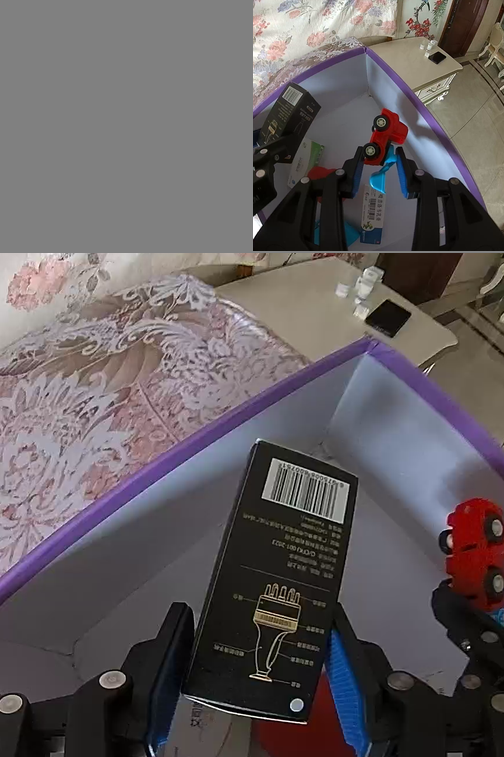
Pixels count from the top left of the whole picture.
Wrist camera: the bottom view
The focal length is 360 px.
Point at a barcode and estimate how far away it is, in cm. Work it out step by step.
Position in the image: (305, 489)
Endpoints: (266, 477), (346, 503)
Apparent span = sqrt((346 - 266)^2 + (503 - 477)^2) = 84 px
Actual span: about 2.7 cm
Distance = focal length * actual span / apparent span = 360 * 2.7 / 84 = 11.6 cm
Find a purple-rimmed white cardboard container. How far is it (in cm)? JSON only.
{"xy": [166, 472], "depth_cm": 13.2}
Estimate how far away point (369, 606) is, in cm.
22.8
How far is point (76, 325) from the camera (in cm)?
31.0
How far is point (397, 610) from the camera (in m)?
0.23
